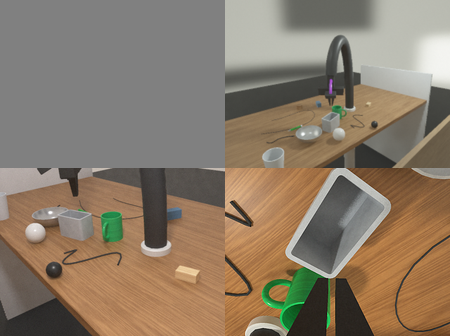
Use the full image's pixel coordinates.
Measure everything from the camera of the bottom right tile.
What's the lateral misalignment of the mug relative to the jaws? Reply in plain English. Roughly 52 millimetres to the left for the mug.
Compute the lateral displacement of the bin from the center of the fingertips. Reply in plain English. Something like 6 millimetres to the right.
If I want the jaws centered on the mug vertically in the wrist view, how far up or down do I go? Reply in plain English. Go 83 millimetres down.
Estimate depth: the bin. Reply in plain English. The bin sits about 233 millimetres away.
